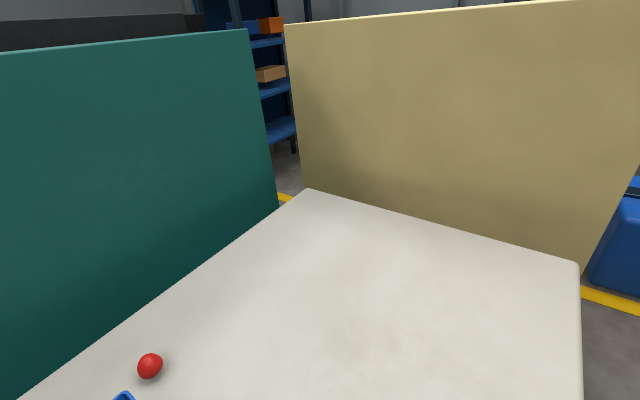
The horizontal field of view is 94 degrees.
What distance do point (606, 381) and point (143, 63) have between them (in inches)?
78.92

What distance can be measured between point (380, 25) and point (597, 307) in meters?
1.738

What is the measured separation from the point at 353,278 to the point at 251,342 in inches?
10.88

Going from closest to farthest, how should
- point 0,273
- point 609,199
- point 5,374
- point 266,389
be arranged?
point 266,389
point 0,273
point 5,374
point 609,199

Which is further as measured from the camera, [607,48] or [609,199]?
[609,199]

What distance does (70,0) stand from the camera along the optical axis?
9.013 ft

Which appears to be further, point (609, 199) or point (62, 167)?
point (609, 199)

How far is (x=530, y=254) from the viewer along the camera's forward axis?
761 millimetres

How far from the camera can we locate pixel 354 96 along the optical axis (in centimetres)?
103.7

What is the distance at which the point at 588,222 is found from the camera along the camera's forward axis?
31.95 inches

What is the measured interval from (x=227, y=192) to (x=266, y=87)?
1911 mm

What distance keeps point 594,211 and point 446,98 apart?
494mm

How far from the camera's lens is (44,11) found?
8.619ft

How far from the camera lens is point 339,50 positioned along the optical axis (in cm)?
99.0

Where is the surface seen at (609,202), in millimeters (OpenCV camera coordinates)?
(745, 6, 764)

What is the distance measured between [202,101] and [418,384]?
906mm

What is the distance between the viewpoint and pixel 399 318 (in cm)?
63.3

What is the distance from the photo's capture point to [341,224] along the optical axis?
0.936m

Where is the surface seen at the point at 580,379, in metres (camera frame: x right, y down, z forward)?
(0.444, 0.306, 0.506)

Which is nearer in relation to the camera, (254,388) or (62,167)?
(254,388)

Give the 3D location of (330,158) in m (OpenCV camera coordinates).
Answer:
(0.044, -0.172, 1.233)

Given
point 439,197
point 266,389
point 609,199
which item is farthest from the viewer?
point 439,197

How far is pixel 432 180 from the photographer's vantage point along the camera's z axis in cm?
101.7
